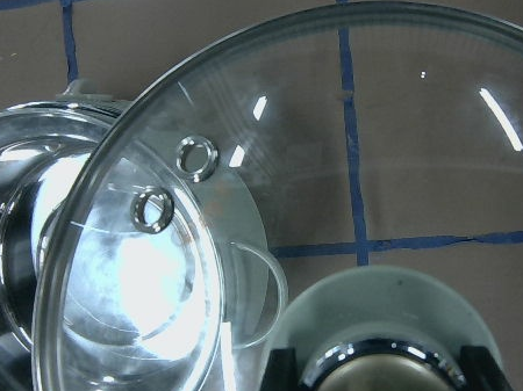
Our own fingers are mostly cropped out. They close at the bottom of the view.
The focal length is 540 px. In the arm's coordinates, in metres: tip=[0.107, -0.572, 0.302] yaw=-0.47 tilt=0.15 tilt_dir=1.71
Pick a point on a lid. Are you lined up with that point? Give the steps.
Lid: pixel (434, 142)
Spot straight below the gripper: (376, 377)
Gap right in the picture: about 0.042 m
Gap up in the picture: about 0.093 m
Picture right, in the arm's axes = (cos(yaw), sin(yaw)) = (cos(-0.47), sin(-0.47)) = (0.892, -0.453)
Picture up, in the arm's axes = (-sin(yaw), cos(yaw)) = (0.453, 0.892)
Move = gap right * picture right + gap up * picture up = 0.042 * (0.892, -0.453) + 0.093 * (0.453, 0.892) = (0.080, 0.064) m
Goal = tip + move = (0.107, -0.572) + (0.080, 0.064) = (0.187, -0.508) m
Distance to move = sqrt(0.080^2 + 0.064^2) = 0.102 m
Lined up (within 0.02 m)? 0.102 >= 0.02, so no
